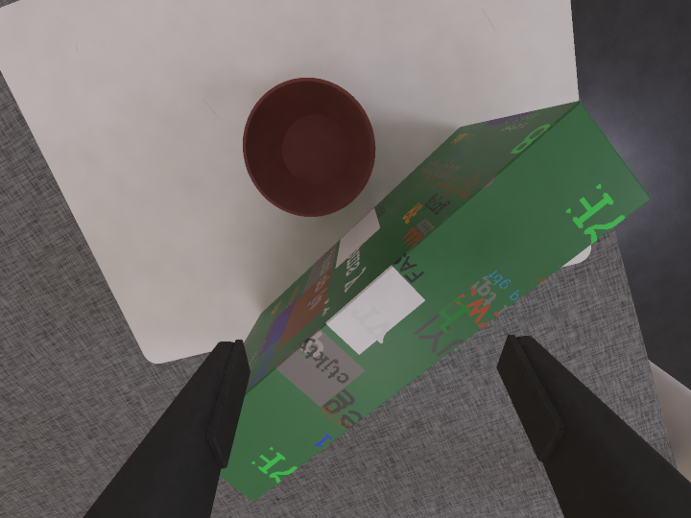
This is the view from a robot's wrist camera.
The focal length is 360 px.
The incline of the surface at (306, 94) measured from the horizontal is 68°.
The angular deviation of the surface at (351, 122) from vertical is 27°.
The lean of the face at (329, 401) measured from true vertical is 90°.
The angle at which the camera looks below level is 73°.
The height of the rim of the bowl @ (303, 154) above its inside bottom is 4.4 cm.
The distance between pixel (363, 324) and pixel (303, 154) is 18.2 cm.
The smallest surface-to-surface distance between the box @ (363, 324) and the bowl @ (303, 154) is 2.1 cm.
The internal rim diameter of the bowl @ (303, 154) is 9.0 cm.
